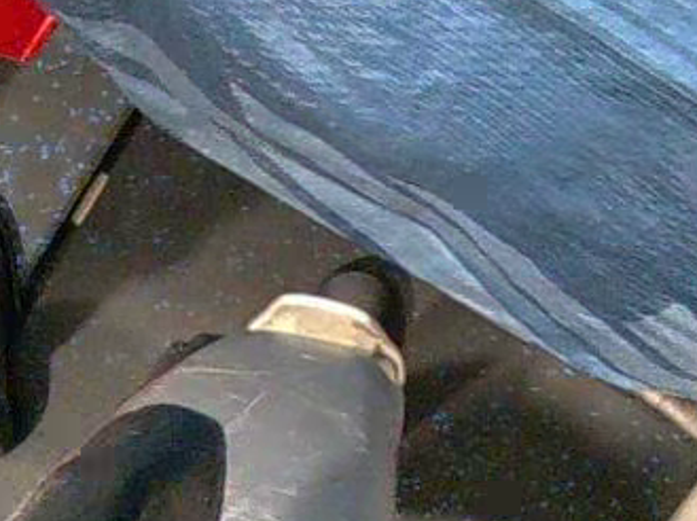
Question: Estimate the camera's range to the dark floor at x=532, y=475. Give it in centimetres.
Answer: 61.1 cm or so.

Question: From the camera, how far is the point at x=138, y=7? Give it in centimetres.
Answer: It's about 23.2 cm away.

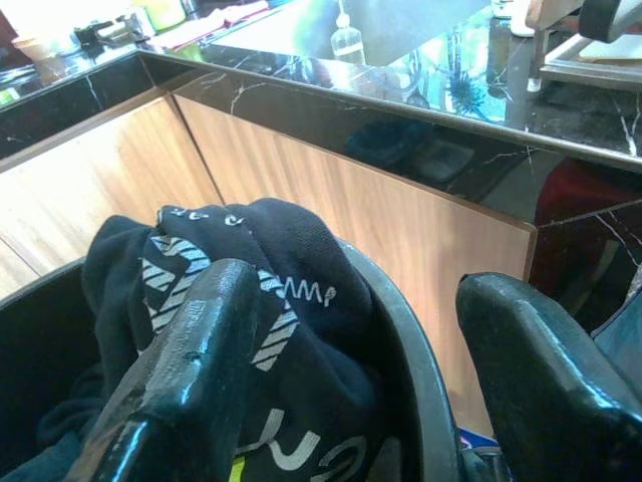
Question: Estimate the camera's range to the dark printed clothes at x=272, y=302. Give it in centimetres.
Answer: 13.9 cm or so.

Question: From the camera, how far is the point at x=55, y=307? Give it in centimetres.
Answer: It's about 27.5 cm away.

